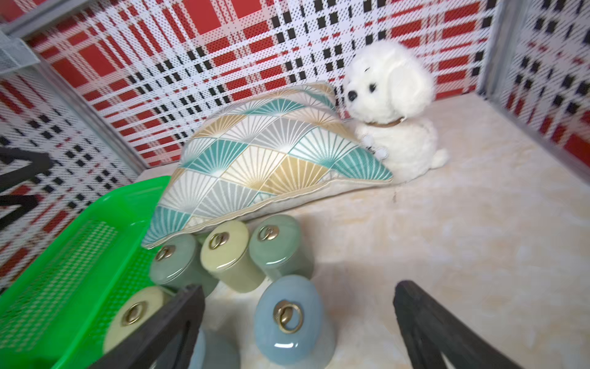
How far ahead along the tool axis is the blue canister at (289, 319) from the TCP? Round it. 7cm in the pointing direction.
